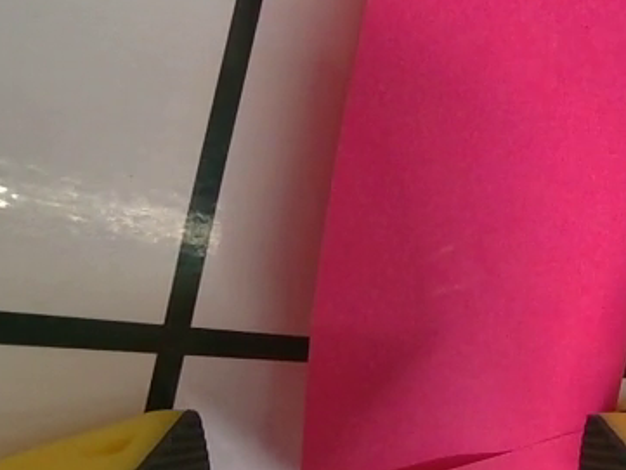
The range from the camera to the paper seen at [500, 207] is 4.7 inches.
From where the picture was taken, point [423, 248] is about 4.4 inches away.
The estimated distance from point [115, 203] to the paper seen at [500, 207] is 2.6 inches.
